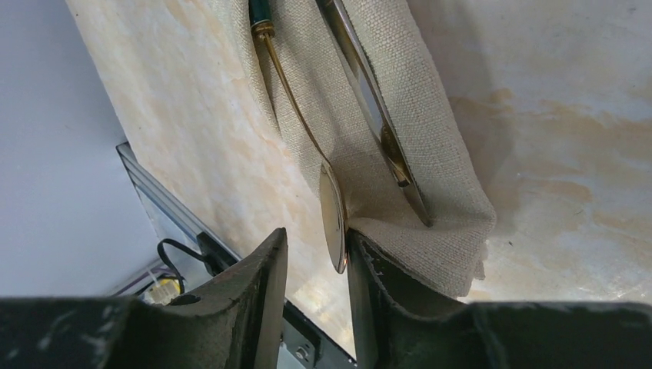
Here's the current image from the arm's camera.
Tell me the distance from the camera to pixel 96,74.
42.2 centimeters.
Pixel 497,183 is how far from the camera?
11.6 centimeters.
Please tell me the depth of pixel 314,177 as seen from the camera.
15.2 centimeters.
Which of pixel 43,227 or pixel 550,141 is the shorter distance from the camera?
Pixel 550,141.
Please tell me the depth of pixel 565,141 as seen from the camera.
9.5 centimeters.
Range to pixel 578,29?
8.1 centimeters.
So how far is pixel 550,141 from pixel 43,227?
60.5 centimeters.
Report the point-to-point distance between pixel 314,177 and pixel 565,141.
9.4 centimeters.
